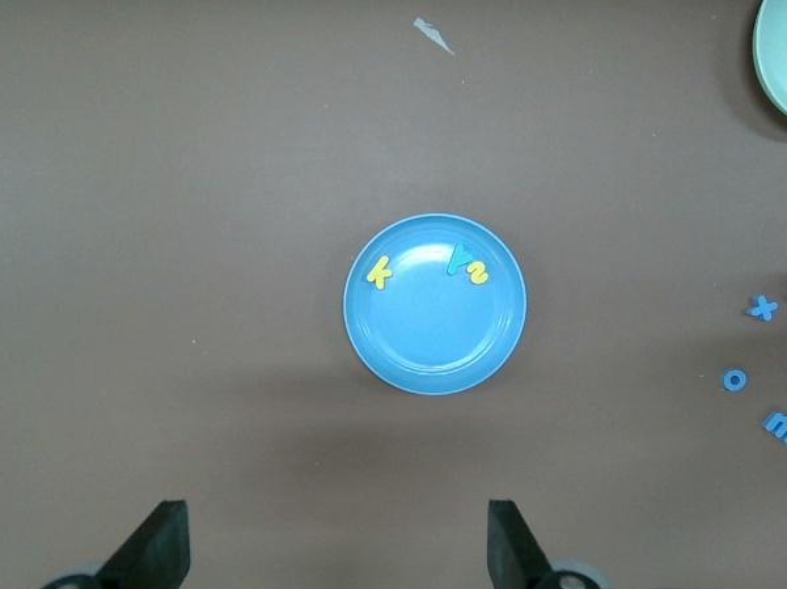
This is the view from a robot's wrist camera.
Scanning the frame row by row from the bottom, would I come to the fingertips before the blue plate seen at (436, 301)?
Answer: yes
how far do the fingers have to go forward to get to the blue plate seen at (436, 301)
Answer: ~40.4 centimeters
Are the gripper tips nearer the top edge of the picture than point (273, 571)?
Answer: yes
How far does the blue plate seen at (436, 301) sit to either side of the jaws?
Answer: 8.1 centimeters right
